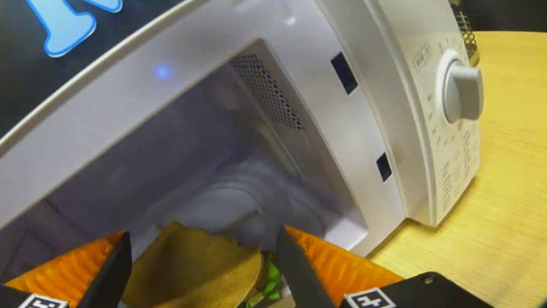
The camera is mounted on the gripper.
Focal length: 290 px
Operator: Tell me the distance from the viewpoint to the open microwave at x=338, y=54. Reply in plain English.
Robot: The camera is separated from the open microwave at x=338, y=54 by 0.138 m.
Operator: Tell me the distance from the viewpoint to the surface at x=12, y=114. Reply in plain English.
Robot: The camera is separated from the surface at x=12, y=114 by 0.357 m.
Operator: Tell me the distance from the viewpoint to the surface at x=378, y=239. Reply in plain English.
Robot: The camera is separated from the surface at x=378, y=239 by 0.223 m.
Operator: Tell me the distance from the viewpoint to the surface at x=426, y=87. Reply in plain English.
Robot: The camera is separated from the surface at x=426, y=87 by 0.137 m.
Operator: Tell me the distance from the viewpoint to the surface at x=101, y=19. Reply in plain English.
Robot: The camera is separated from the surface at x=101, y=19 by 0.394 m.
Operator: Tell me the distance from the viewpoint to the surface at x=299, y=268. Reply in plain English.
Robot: The camera is separated from the surface at x=299, y=268 by 0.121 m.
